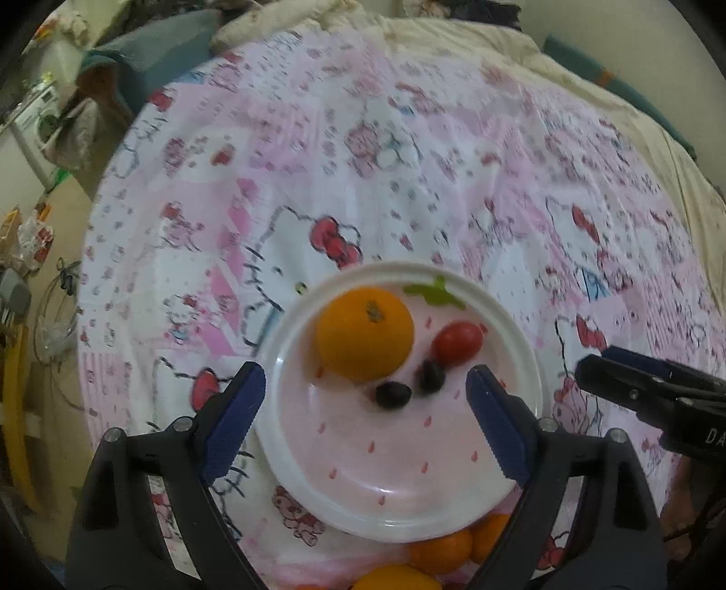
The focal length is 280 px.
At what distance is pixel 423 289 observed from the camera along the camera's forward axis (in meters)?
0.217

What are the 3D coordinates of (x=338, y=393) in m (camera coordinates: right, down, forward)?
(-0.018, 0.071, 0.186)

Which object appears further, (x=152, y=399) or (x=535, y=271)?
(x=535, y=271)

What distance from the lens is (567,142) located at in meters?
0.352

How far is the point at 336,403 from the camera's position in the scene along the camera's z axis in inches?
7.18

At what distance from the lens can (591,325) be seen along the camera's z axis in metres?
0.209

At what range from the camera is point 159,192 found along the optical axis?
219 millimetres

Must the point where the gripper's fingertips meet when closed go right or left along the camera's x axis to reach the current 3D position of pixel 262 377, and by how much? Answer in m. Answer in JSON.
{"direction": "left", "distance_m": 0.043}

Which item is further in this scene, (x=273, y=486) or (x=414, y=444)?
(x=414, y=444)

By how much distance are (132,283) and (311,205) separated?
185 mm

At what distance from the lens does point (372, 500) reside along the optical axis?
0.143m

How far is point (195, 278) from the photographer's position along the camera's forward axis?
7.46 inches

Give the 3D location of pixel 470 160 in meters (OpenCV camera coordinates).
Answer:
(0.135, -0.167, 0.311)

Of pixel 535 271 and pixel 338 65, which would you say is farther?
pixel 338 65

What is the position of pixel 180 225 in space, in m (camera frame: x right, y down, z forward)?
(-0.164, -0.058, 0.205)

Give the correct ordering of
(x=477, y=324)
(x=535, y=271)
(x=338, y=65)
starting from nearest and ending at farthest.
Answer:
(x=477, y=324) < (x=535, y=271) < (x=338, y=65)

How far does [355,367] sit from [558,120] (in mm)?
600

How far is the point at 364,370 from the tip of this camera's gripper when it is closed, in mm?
35

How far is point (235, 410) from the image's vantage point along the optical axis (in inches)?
3.21

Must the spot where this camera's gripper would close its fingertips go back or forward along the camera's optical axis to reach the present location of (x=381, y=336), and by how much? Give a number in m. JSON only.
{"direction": "forward", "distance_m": 0.028}

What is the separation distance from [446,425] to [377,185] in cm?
22.0

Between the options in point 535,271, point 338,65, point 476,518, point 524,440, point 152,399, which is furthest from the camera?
point 338,65

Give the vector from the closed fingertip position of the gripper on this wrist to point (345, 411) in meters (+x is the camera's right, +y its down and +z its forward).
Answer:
(-0.013, 0.048, 0.050)

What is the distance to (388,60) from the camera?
0.472m

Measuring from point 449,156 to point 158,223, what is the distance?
0.337m

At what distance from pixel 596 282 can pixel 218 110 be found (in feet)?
1.621

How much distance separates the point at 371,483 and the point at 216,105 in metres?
0.417
